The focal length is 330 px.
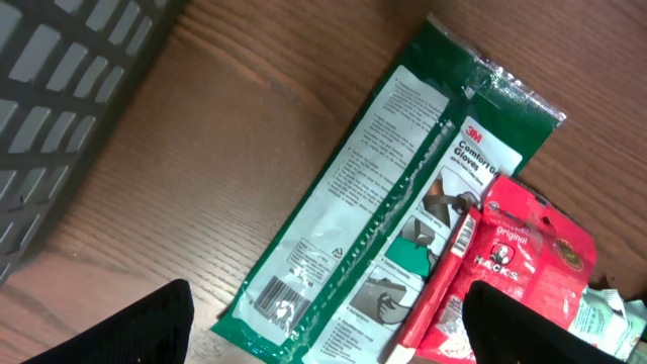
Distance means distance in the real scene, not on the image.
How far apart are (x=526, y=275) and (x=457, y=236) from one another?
58mm

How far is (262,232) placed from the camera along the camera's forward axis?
0.27 m

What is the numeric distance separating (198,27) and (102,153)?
0.13 meters

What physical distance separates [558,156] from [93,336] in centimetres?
34.2

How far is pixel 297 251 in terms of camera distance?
0.26m

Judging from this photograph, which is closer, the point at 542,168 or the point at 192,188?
the point at 192,188

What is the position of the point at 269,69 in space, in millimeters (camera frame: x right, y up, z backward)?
(-46, 92, -267)

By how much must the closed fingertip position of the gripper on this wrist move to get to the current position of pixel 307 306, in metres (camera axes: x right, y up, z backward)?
(-0.013, -0.064, -0.163)

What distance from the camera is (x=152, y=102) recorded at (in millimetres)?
262

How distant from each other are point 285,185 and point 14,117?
168mm

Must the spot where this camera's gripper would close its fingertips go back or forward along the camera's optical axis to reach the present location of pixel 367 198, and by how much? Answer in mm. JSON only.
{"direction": "forward", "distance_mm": 163}

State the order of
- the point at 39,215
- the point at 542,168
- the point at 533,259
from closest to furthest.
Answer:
1. the point at 39,215
2. the point at 533,259
3. the point at 542,168

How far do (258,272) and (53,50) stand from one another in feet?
0.61

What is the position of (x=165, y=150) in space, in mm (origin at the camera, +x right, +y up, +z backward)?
(-130, 26, -264)

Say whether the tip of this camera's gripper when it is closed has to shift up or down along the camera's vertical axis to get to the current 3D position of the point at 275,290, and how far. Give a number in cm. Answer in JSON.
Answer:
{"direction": "down", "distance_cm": 5.2}

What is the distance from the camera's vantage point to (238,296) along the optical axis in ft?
0.86

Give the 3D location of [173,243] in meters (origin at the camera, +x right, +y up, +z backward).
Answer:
(-0.125, -0.050, -0.267)

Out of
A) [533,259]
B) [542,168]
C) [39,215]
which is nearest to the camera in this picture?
[39,215]

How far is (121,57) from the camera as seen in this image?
20.0 centimetres

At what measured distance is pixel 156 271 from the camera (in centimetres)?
26.7

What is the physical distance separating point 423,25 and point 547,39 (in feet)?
0.38

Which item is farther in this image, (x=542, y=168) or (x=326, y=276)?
(x=542, y=168)

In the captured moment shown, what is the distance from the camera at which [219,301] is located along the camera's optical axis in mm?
272

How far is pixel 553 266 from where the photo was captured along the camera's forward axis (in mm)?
248

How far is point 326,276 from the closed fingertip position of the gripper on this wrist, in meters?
0.17

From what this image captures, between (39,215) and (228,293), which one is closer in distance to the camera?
(39,215)

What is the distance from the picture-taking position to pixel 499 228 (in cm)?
25.2
